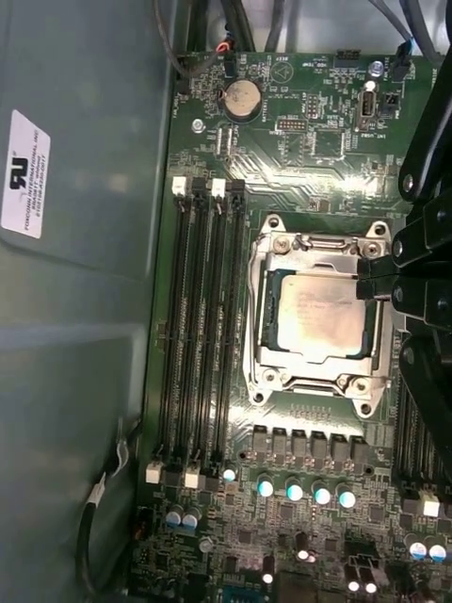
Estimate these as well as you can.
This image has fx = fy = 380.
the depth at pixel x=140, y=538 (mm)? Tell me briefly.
About 193 millimeters from the camera.
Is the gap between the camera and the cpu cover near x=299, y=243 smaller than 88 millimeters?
No
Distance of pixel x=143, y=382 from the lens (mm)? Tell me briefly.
Approximately 207 millimeters.
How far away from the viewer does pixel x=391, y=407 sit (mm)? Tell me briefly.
192 millimeters or so.
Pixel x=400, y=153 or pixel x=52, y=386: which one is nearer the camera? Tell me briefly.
Pretty sure it's pixel x=52, y=386.
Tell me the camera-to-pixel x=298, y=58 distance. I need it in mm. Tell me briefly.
Roughly 205 millimeters.
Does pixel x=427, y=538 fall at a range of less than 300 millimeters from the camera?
Yes
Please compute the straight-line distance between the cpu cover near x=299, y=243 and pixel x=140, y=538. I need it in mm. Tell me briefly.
About 174 millimeters.
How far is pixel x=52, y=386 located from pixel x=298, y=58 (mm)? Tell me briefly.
Just about 206 millimeters.
